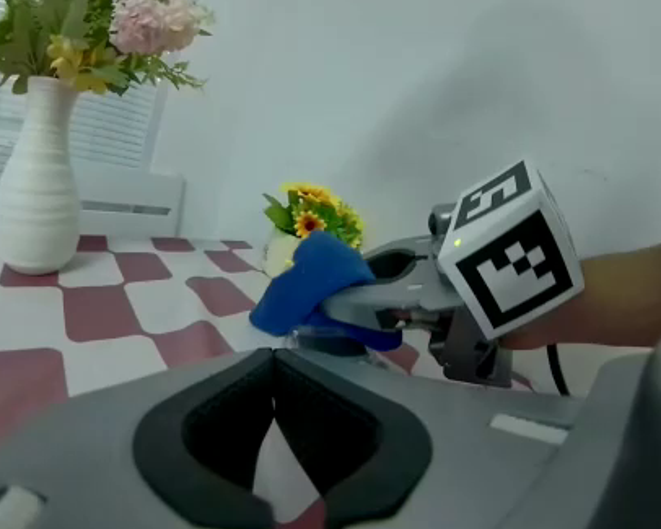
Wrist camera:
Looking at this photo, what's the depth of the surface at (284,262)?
About 36.2 centimetres from the camera.
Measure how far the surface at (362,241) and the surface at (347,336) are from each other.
Best guess: 23.5 centimetres.
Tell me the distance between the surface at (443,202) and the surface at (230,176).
Just about 64.9 centimetres.
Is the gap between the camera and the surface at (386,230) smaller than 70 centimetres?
yep
